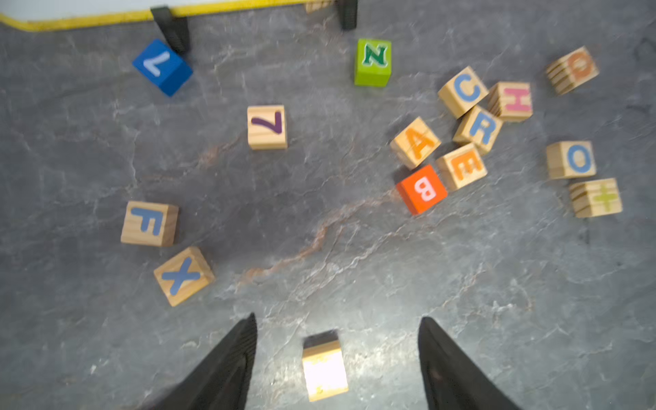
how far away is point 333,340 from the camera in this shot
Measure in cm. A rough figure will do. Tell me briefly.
Point 333,340 is at a depth of 18 cm.
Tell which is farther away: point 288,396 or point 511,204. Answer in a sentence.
In terms of distance to the camera, between point 288,396 and point 511,204 the larger belongs to point 511,204.
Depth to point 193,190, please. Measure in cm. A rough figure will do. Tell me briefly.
Point 193,190 sits 19 cm from the camera.
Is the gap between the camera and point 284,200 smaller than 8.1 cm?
no
